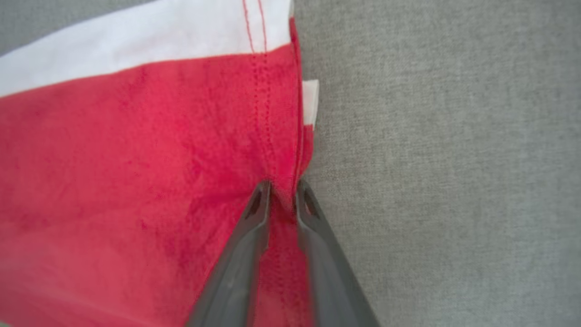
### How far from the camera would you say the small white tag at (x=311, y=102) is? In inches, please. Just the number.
3.7

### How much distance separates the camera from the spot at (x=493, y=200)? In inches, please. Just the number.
3.6

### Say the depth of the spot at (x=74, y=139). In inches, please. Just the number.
4.1

